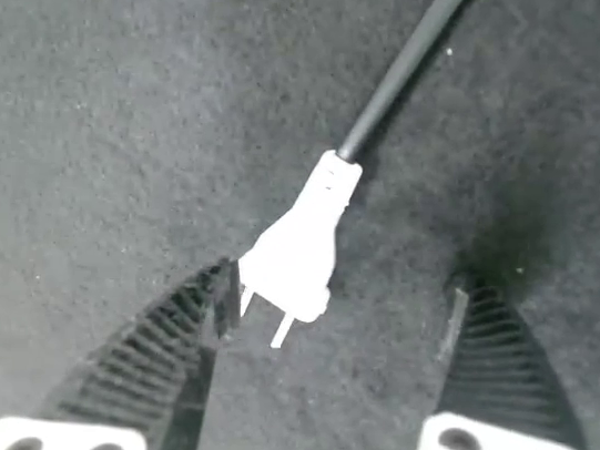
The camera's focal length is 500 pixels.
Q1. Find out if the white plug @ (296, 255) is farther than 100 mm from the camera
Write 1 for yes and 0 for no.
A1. 1

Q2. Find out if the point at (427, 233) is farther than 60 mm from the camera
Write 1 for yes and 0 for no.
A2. 1

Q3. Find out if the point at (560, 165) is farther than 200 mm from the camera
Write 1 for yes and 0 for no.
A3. 0

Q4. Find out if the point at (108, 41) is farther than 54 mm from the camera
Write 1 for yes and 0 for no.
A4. 1

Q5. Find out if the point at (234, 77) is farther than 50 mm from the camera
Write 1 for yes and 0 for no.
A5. 1

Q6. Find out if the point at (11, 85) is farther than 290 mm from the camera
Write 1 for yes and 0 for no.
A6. 0

